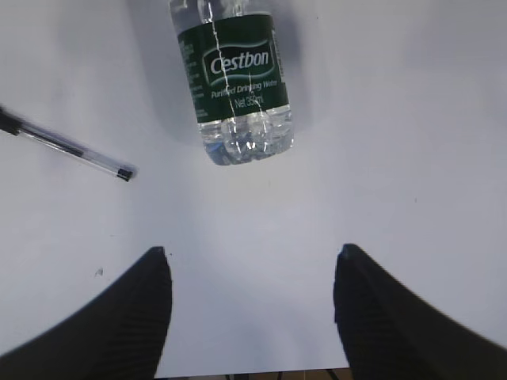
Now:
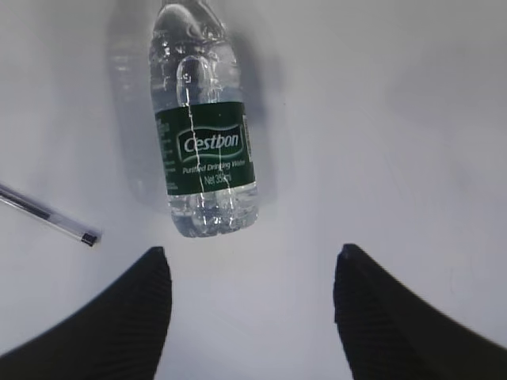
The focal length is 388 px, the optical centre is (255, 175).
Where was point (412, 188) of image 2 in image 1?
[460, 103]
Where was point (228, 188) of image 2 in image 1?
[260, 111]
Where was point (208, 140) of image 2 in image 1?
[236, 59]
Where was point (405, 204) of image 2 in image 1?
[453, 121]
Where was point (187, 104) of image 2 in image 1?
[210, 20]
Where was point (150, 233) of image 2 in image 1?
[184, 165]
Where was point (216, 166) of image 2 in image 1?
[246, 88]
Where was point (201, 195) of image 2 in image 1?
[232, 119]
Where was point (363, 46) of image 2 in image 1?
out of view
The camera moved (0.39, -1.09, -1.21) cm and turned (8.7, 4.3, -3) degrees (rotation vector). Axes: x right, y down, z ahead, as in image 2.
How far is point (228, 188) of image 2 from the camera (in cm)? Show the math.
Same point in image 1: (260, 111)
Lens distortion: small
Corrected for the turn = (260, 111) rotated by (-8.7, -4.3, 3) degrees = (233, 170)
Parallax in y = 170 − 188 = -18 px
Pixels from centre = 170 − 175 = -5 px
Depth = (focal length × move down − pixels from centre × move ahead) ÷ parallax = (388 × (-1.09) − (-5) × (-1.21)) ÷ (-18) = (-422.92 − 6.05) ÷ (-18) = -428.97 ÷ (-18) = 23.8 cm
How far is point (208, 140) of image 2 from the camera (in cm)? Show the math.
Same point in image 1: (236, 59)
Lens distortion: small
Corrected for the turn = (236, 59) rotated by (-8.7, -4.3, 3) degrees = (212, 119)
Parallax in y = 119 − 140 = -21 px
Pixels from centre = 119 − 175 = -56 px
Depth = (focal length × move down − pixels from centre × move ahead) ÷ parallax = (388 × (-1.09) − (-56) × (-1.21)) ÷ (-21) = (-422.92 − 67.76) ÷ (-21) = -490.68 ÷ (-21) = 23.4 cm
